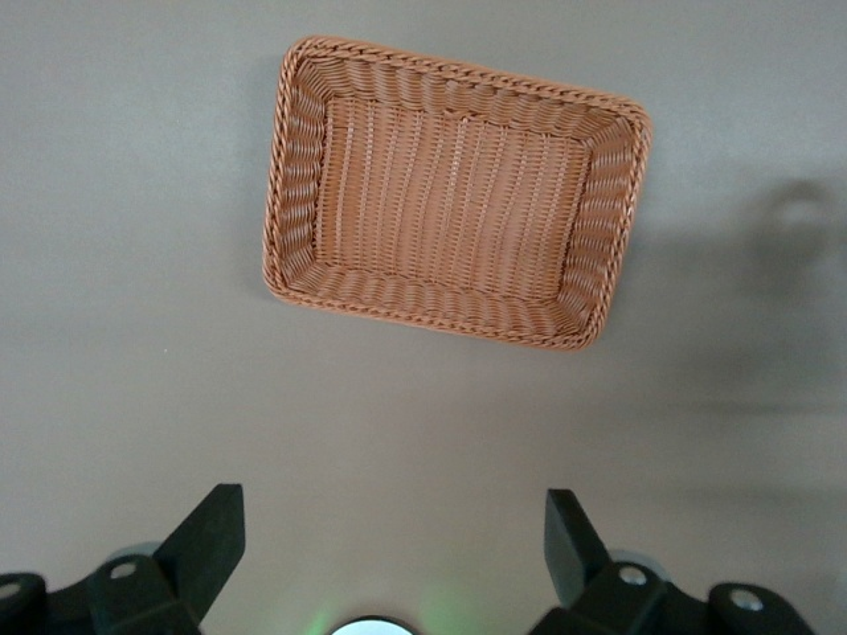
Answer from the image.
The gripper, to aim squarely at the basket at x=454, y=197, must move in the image up.
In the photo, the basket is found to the right of the gripper.
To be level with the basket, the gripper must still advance 39 cm.
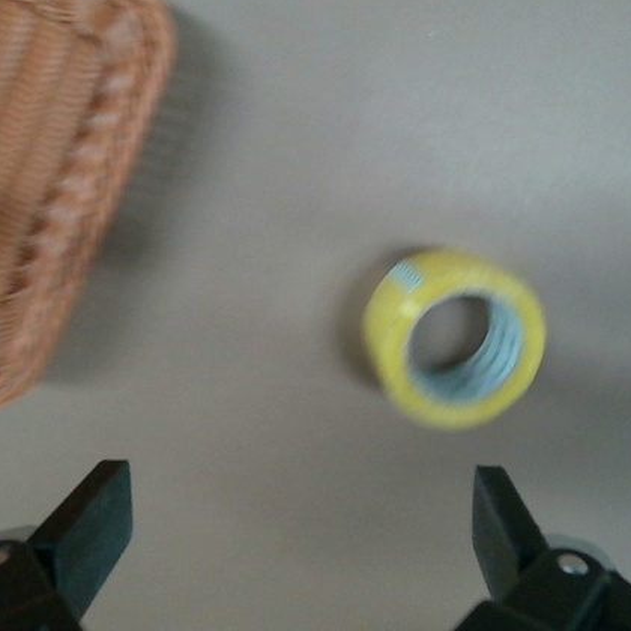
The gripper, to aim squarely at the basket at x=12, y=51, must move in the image up.
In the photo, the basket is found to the left of the gripper.
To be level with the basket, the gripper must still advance 17 cm.
